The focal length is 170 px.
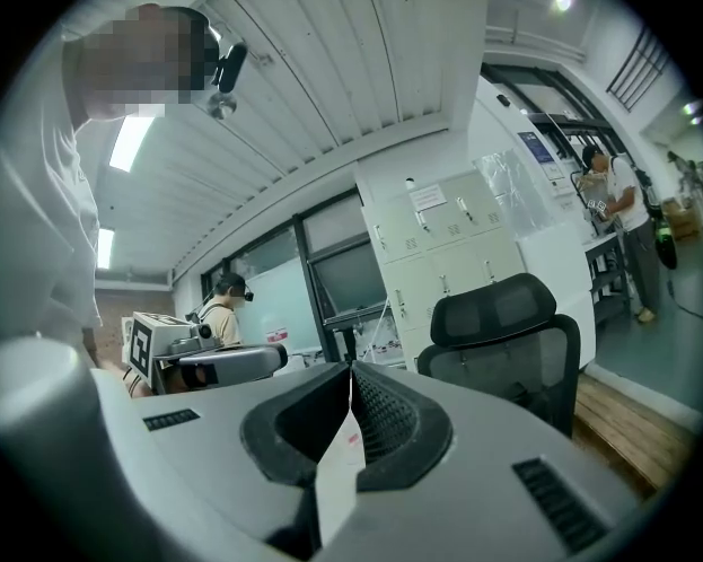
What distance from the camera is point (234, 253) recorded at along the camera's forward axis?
2.603 metres

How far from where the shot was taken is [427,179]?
1.454m

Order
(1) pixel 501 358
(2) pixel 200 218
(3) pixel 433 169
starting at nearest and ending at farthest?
(1) pixel 501 358 → (3) pixel 433 169 → (2) pixel 200 218

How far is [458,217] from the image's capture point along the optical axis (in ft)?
3.111

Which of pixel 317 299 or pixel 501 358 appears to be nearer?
pixel 501 358

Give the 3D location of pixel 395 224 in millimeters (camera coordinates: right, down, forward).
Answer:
(290, -375, 1075)

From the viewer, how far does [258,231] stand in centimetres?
232.7

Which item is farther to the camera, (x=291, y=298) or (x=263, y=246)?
(x=263, y=246)

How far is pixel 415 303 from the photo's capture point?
1009 millimetres

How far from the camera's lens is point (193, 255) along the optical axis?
2478 mm

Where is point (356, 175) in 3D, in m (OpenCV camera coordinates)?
(0.049, -1.131, 1.662)

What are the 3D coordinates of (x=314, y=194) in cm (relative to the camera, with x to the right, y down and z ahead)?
(-45.6, -105.9, 194.2)

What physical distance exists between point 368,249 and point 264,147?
61.64 inches

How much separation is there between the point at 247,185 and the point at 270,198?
32.4 cm

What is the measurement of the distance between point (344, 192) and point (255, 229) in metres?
1.383

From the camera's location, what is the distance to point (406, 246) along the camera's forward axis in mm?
1044

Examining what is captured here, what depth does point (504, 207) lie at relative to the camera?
0.884 metres

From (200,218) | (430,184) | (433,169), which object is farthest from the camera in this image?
(200,218)

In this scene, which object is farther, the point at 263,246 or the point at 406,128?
the point at 263,246

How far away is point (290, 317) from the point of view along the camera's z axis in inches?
84.12

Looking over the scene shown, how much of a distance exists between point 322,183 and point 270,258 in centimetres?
129.4

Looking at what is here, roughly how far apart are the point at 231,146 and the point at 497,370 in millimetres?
2375

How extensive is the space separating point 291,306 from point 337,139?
205.5 cm
